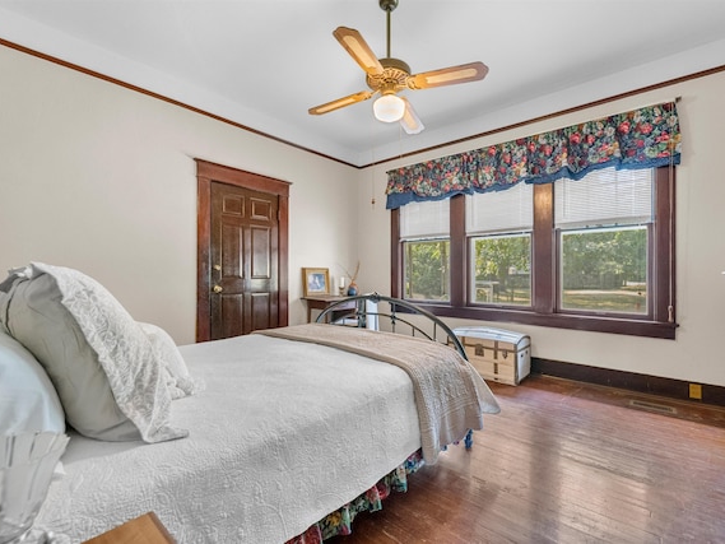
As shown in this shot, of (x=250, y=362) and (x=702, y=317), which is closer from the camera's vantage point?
(x=250, y=362)

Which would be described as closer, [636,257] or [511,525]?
[511,525]

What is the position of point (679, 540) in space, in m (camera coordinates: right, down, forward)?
(1.31, 1.10, 1.32)

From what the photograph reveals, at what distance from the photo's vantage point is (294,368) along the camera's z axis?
159cm

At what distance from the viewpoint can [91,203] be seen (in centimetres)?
282

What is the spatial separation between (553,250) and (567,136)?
110cm

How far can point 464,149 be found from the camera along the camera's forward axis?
3967 millimetres

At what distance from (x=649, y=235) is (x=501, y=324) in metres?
1.57

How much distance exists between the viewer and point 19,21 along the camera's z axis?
2501 mm

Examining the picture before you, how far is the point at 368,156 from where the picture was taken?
193 inches

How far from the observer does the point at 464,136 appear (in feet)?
13.0

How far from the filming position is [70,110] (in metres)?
2.72

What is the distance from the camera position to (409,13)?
2.29 metres

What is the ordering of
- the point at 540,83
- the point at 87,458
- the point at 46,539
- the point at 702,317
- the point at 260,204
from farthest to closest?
the point at 260,204 > the point at 540,83 > the point at 702,317 > the point at 87,458 > the point at 46,539

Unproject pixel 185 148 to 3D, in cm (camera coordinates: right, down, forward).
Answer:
(-169, -119, 333)

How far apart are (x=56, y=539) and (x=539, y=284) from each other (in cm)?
371

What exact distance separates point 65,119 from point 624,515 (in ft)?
14.2

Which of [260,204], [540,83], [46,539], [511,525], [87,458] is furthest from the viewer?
[260,204]

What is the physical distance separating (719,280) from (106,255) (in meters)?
4.92

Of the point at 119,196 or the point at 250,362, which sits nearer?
the point at 250,362

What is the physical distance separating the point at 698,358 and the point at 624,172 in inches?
66.0

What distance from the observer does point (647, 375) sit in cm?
283

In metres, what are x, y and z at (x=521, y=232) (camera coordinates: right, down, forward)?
(1.75, -0.43, 3.61)
